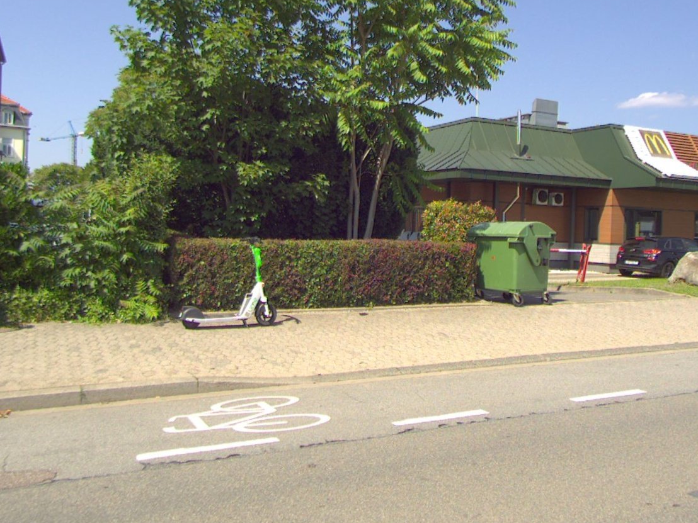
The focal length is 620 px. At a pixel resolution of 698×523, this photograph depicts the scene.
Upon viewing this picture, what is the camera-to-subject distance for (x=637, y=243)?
71.0ft

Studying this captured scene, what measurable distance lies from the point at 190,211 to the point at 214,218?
122 centimetres

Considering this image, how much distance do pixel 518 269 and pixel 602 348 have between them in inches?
118

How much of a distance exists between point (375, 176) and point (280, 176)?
74.8 inches

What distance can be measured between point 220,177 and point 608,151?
57.8 ft

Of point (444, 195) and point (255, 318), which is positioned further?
point (444, 195)

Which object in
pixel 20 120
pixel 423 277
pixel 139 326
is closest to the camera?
pixel 139 326

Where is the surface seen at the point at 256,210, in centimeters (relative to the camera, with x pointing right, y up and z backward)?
(-155, 82, -1021)

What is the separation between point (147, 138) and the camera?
10.9 metres

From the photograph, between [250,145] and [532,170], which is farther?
[532,170]

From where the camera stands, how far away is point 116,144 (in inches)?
353

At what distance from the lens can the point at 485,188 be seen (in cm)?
2299

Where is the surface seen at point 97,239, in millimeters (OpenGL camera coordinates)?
(-3230, 277, -7858)

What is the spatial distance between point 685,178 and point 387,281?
1708cm

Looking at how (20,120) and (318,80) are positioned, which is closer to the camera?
(318,80)

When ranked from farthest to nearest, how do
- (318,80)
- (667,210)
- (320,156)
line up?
(667,210) → (320,156) → (318,80)

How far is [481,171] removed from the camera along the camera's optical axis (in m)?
20.7

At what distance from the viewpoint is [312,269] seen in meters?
9.57

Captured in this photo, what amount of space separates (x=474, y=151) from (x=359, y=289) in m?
13.0

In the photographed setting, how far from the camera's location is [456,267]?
10.9 m

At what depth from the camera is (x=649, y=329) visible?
9382mm

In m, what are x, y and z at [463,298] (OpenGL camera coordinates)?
(1.96, -0.61, -10.86)

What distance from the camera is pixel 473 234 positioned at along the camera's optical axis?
1158 centimetres
